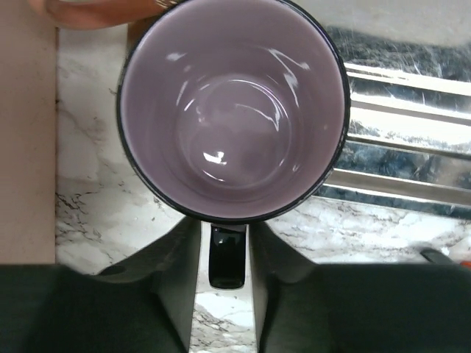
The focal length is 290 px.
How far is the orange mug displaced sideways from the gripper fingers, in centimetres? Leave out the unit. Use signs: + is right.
-6.7
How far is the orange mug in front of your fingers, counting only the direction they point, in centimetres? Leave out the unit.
5.4
